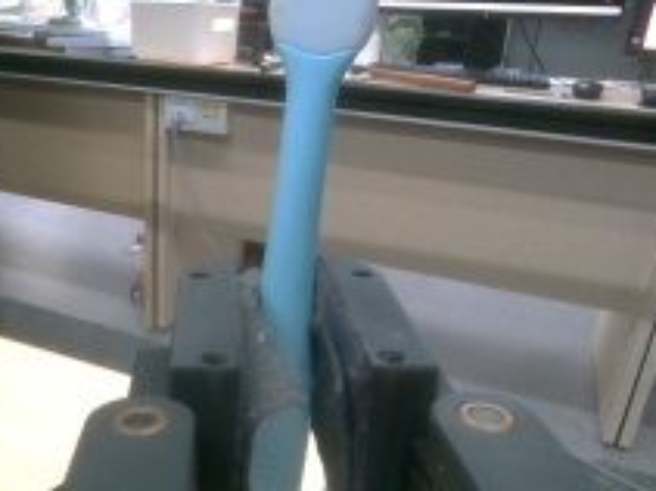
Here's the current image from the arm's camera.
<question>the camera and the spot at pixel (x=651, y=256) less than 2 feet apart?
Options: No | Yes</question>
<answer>No</answer>
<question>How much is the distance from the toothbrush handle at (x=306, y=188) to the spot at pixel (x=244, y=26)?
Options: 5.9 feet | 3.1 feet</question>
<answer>5.9 feet</answer>
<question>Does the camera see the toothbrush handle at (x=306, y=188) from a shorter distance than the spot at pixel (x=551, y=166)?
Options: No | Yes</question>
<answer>Yes</answer>
